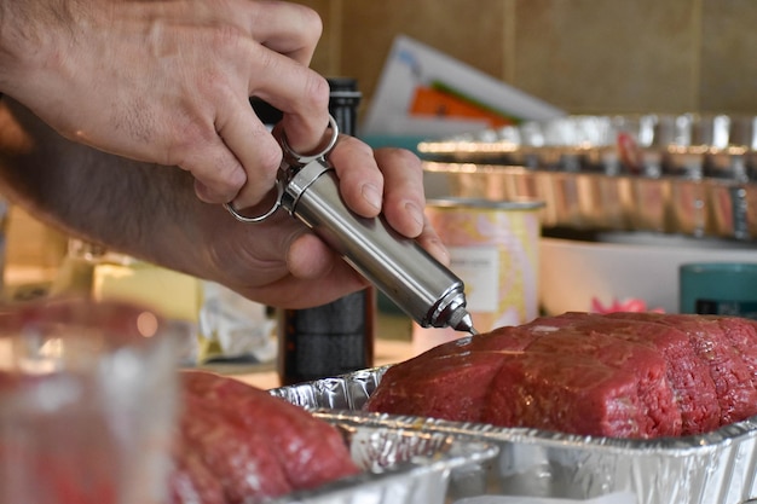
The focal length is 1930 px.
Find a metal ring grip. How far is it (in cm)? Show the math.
Location: (278, 179)
Edges: (240, 221), (336, 123)
Span in pixels = √((336 - 240)² + (221 - 123)²) = 137 px
True span ≈ 9.8 cm
Distance from the camera = focal length × true span / span in pixels = 1930 × 9.8 / 137 = 138.1 cm
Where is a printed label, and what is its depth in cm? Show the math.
Location: (478, 276)
Edges: (468, 247), (490, 312)
Span in pixels = √((490 - 468)² + (312 - 247)²) = 69 px
True span ≈ 6.1 cm
Distance from the camera = focal length × true span / span in pixels = 1930 × 6.1 / 69 = 170.6 cm
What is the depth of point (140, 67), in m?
1.32
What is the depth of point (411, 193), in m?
1.38
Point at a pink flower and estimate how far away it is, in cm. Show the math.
Location: (622, 306)
Edges: (591, 305), (663, 310)
Span in pixels = √((663 - 591)² + (310 - 305)²) = 72 px
True span ≈ 6.6 cm
Distance from the camera = focal length × true span / span in pixels = 1930 × 6.6 / 72 = 176.9 cm
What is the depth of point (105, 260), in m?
1.80
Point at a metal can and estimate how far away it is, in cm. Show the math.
Location: (489, 260)
Edges: (481, 331), (495, 201)
Span in pixels = √((495 - 481)² + (331 - 201)²) = 131 px
True span ≈ 11.7 cm
Distance from the camera = focal length × true span / span in pixels = 1930 × 11.7 / 131 = 172.4 cm
